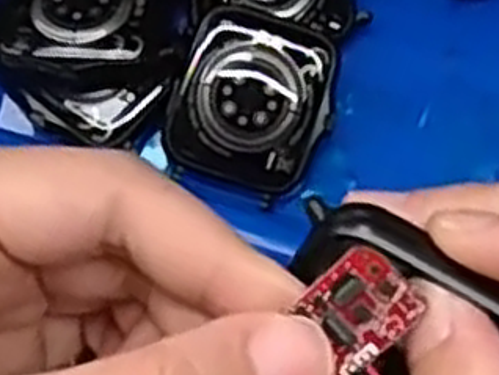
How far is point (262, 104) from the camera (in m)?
0.259
